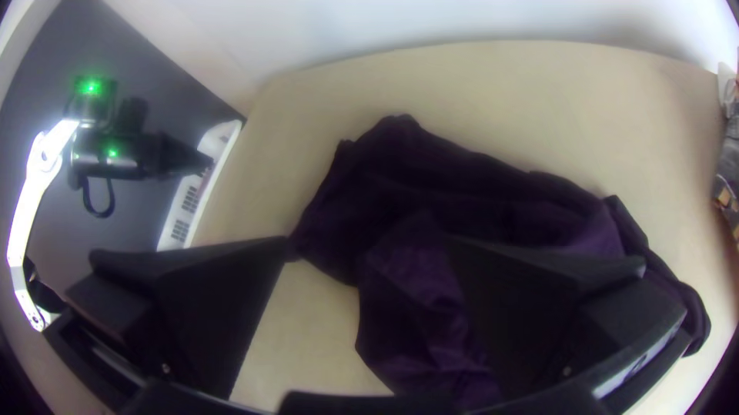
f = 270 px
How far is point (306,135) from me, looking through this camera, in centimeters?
Approximately 47.7 centimeters
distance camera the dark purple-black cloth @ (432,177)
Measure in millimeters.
Approximately 262 millimeters
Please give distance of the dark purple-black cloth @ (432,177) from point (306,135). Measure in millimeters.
Approximately 290 millimeters
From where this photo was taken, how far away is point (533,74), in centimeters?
Approximately 28.8 centimeters
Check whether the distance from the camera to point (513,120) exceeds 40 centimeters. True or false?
False
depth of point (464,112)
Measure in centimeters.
Approximately 32.1 centimeters
